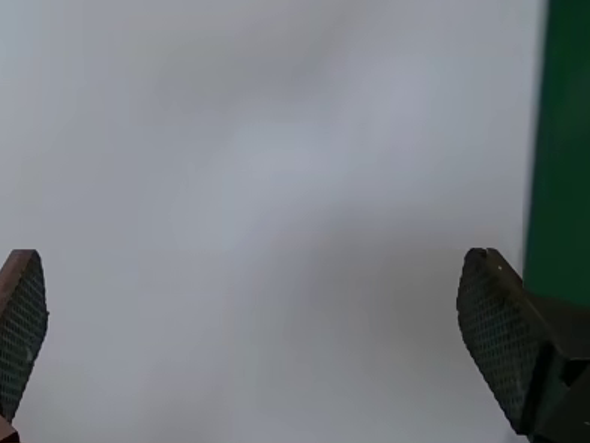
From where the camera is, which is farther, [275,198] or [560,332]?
[275,198]

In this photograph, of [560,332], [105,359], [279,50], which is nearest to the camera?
[560,332]

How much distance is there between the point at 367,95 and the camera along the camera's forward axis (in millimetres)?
580

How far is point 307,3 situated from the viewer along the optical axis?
60.3 centimetres

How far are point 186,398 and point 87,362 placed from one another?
0.07 metres

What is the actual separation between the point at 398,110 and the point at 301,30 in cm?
11.1

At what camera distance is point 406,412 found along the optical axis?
47.8cm

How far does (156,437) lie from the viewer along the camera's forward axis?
0.40 meters

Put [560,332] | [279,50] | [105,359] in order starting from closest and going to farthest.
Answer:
[560,332]
[105,359]
[279,50]

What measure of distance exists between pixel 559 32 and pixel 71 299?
1.715 ft

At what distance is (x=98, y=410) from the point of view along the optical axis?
0.39 meters

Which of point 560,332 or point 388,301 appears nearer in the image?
point 560,332

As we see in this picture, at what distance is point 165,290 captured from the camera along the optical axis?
0.44m

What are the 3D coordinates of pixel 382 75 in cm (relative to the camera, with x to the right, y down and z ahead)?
(7.4, -12.8, 59.5)

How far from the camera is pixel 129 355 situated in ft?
1.36

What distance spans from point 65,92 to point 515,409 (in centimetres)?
43.5

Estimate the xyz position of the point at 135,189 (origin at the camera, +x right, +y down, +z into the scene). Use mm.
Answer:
(-117, -23, 469)

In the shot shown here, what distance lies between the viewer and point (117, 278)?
436 mm

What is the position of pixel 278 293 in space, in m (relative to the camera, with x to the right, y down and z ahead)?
(-0.014, 0.052, 0.472)

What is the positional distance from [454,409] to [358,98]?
263 millimetres

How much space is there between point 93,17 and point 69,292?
239mm

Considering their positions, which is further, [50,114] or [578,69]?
[578,69]

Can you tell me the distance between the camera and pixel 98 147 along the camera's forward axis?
0.47 meters
